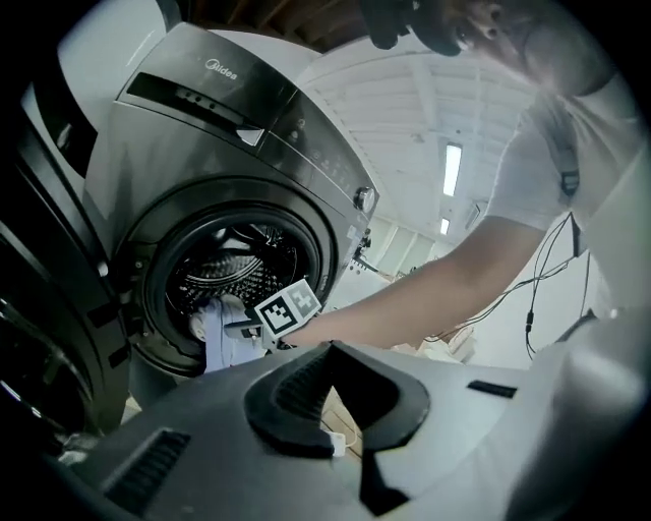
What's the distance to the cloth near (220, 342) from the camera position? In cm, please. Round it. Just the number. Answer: 28
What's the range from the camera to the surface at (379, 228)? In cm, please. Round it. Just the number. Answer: 579
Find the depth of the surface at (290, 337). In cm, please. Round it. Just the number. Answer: 25
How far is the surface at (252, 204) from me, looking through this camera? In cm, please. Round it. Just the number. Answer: 21
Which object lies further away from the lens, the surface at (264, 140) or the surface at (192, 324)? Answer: surface at (192, 324)
